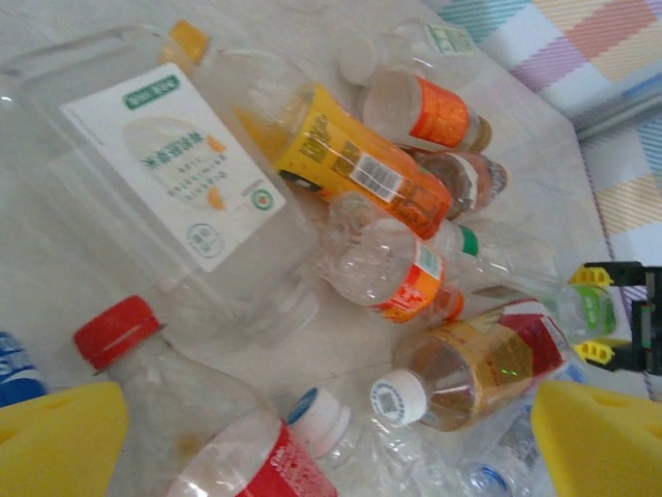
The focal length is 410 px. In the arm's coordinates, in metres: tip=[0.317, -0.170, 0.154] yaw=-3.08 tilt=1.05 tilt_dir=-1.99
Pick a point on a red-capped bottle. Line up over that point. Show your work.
Red-capped bottle: at (120, 331)
Where the gripper would land: (177, 416)
Error right in the picture ~ -0.028 m
Error up in the picture ~ 0.030 m
Picture right, in the arm's axes = (cos(yaw), sin(yaw)) = (cos(-3.08), sin(-3.08)) = (-0.998, -0.062)
Picture up, in the arm's axes = (-sin(yaw), cos(yaw)) = (0.062, -0.998)
Move = error right * picture right + error up * picture up = -0.028 * (-0.998, -0.062) + 0.030 * (0.062, -0.998) = (0.030, -0.028) m
Target = tip + move = (0.317, -0.170) + (0.030, -0.028) = (0.347, -0.198) m
Length of the move = sqrt(0.030**2 + (-0.028)**2) = 0.041 m
Already lined up (within 0.02 m)? 0.041 >= 0.02, so no
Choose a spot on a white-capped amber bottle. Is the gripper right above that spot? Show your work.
White-capped amber bottle: at (467, 378)
Where the gripper would land: (177, 416)
Error right in the picture ~ 0.163 m
Error up in the picture ~ 0.023 m
Picture right, in the arm's axes = (cos(yaw), sin(yaw)) = (cos(-3.08), sin(-3.08)) = (-0.998, -0.062)
Picture up, in the arm's axes = (-sin(yaw), cos(yaw)) = (0.062, -0.998)
Move = error right * picture right + error up * picture up = 0.163 * (-0.998, -0.062) + 0.023 * (0.062, -0.998) = (-0.161, -0.033) m
Target = tip + move = (0.317, -0.170) + (-0.161, -0.033) = (0.156, -0.203) m
Length of the move = sqrt((-0.161)**2 + (-0.033)**2) = 0.164 m
Lined up (within 0.02 m)? 0.164 >= 0.02, so no
